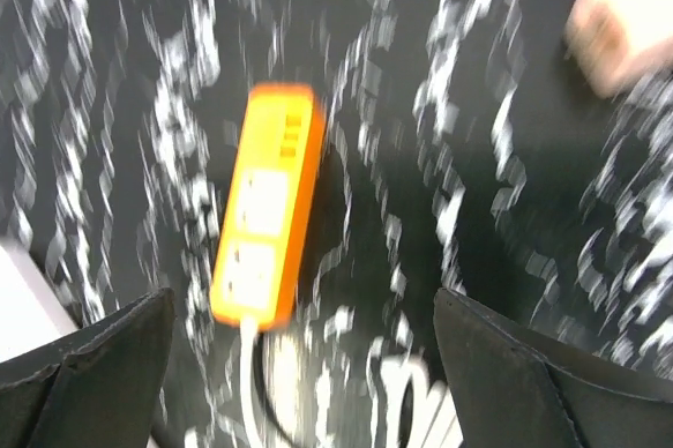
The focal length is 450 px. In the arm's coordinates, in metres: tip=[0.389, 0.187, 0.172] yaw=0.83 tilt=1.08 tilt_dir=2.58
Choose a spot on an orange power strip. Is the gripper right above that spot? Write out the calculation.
Orange power strip: pixel (278, 155)
Spot straight below the gripper: (383, 310)
Offset right in the image: about -0.061 m
Offset up in the image: about 0.103 m
Image right, in the arm's axes = (cos(yaw), sin(yaw)) = (cos(0.83), sin(0.83)) = (0.675, 0.738)
Image up, in the arm's axes = (-sin(yaw), cos(yaw)) = (-0.738, 0.675)
Move = offset right * image right + offset up * image up = -0.061 * (0.675, 0.738) + 0.103 * (-0.738, 0.675) = (-0.117, 0.025) m
Target = tip + move = (0.389, 0.187) + (-0.117, 0.025) = (0.272, 0.212) m
Distance to move = sqrt((-0.117)^2 + 0.025^2) = 0.120 m
Lined up (within 0.02 m)? 0.120 >= 0.02, so no
